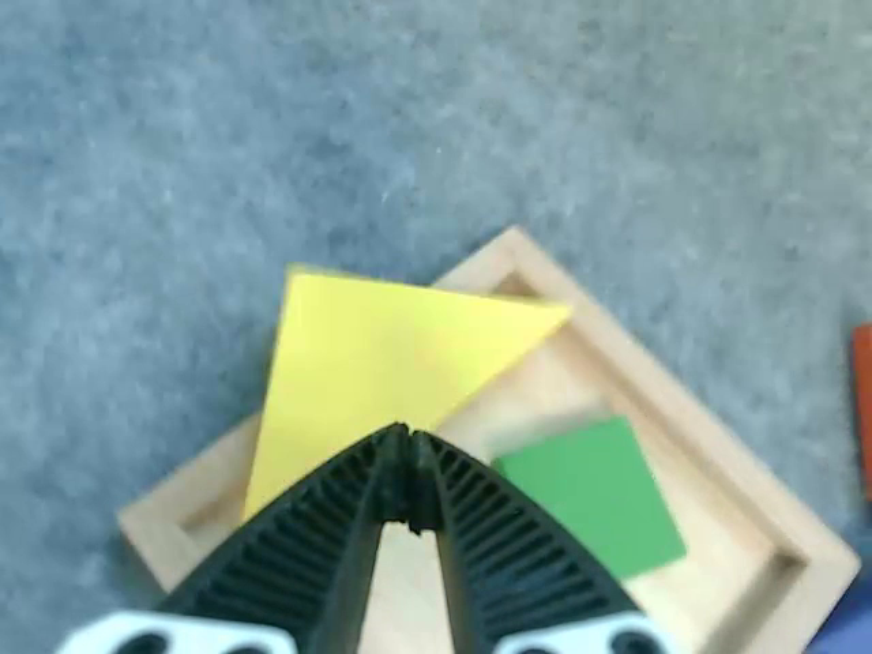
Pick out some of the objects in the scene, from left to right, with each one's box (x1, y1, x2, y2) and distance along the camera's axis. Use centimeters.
1. wooden tray: [120, 229, 858, 654], 14.9 cm
2. green square block: [493, 418, 687, 579], 14.2 cm

